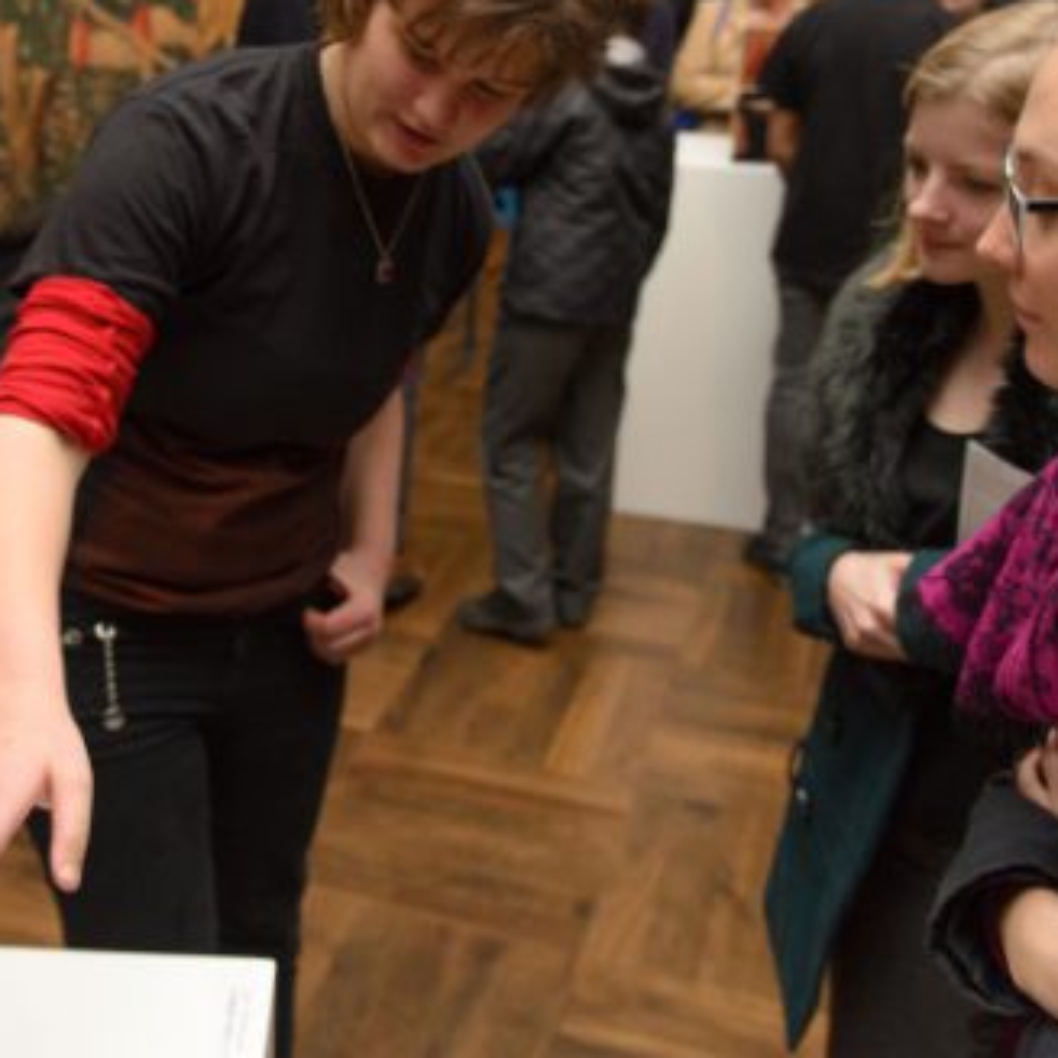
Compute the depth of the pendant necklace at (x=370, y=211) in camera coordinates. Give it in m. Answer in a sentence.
I'd say 1.52 m.
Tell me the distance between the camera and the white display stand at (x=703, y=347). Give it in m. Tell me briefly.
Depth: 4.03 m.
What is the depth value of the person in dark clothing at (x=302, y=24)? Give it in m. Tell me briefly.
3.03 m from the camera.
